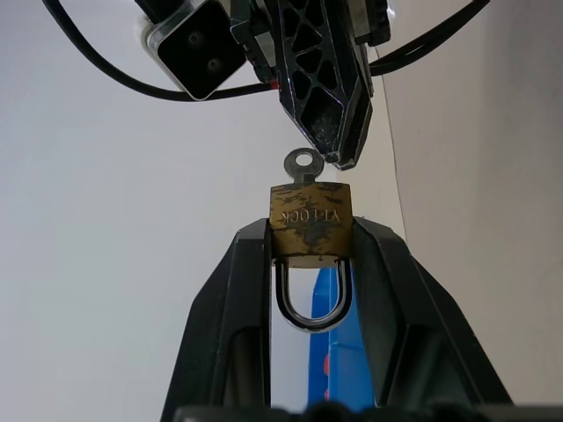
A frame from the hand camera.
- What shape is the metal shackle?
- U-shaped
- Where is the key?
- The key is in the brass padlock's keyhole.
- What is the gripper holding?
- The gripper is holding a brass padlock between its black fingers.
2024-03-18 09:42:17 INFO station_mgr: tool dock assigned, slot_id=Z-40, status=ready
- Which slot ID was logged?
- The logged slot ID is Z-40.
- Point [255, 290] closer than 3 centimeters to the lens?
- no
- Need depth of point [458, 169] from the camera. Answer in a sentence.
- From where the picture was taken, point [458, 169] is about 29 centimeters away.
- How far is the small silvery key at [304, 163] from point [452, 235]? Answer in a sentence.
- The distance from the small silvery key at [304, 163] to point [452, 235] is 24 centimeters.
